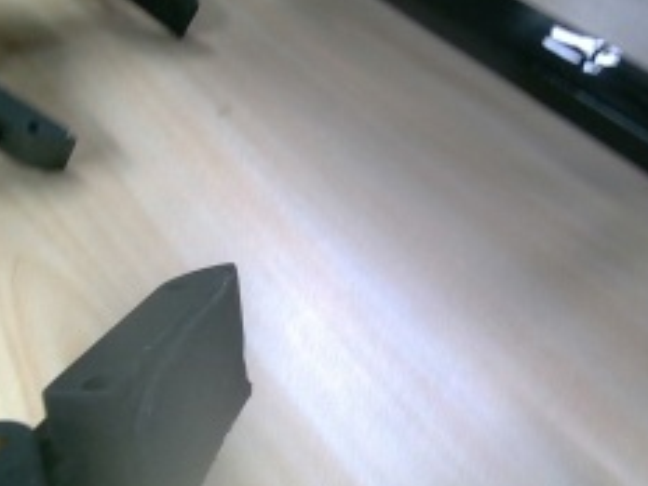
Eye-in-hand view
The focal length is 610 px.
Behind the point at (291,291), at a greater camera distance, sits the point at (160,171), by 4.1 cm.
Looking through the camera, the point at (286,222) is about 19.0 cm away.
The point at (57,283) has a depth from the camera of 19.1 cm.
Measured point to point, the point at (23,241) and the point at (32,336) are 3.8 cm apart.
